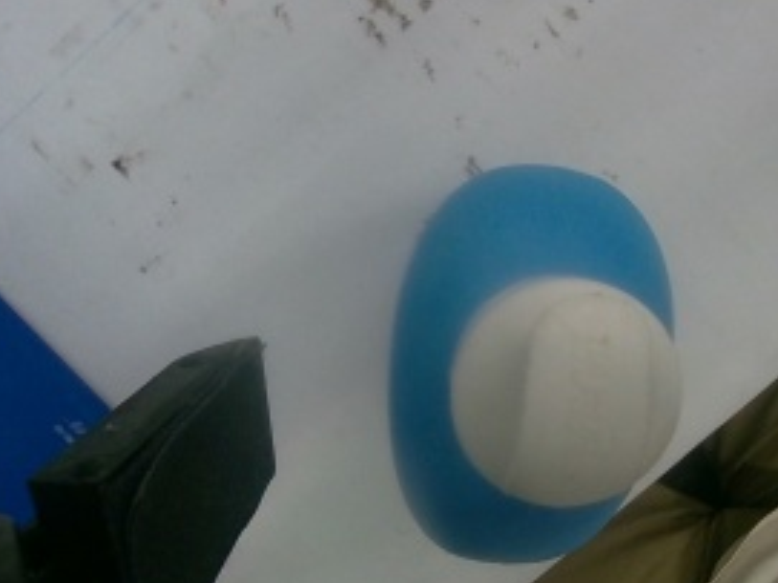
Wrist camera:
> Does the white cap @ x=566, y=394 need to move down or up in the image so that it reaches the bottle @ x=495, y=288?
up
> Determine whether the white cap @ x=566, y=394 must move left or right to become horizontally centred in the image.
left
